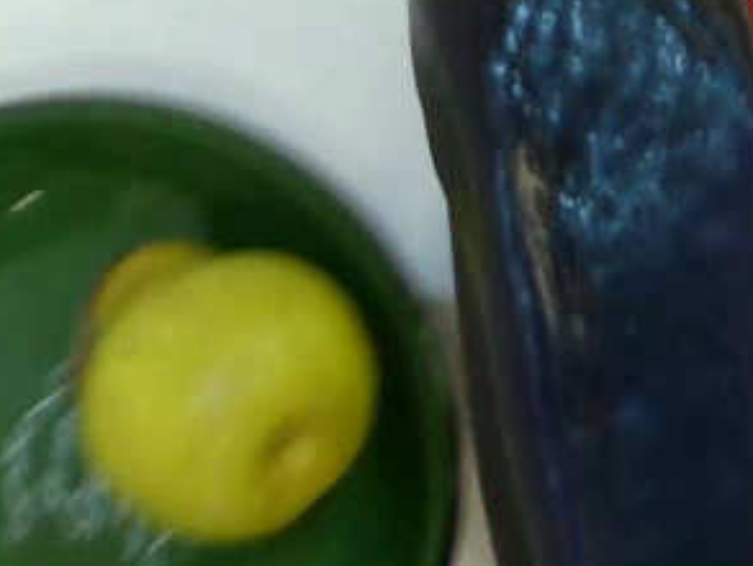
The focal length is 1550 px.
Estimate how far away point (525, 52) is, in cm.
15.1
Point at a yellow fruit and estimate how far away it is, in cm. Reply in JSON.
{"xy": [232, 382], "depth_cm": 39.1}
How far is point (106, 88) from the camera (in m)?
0.480
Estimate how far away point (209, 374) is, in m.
0.391
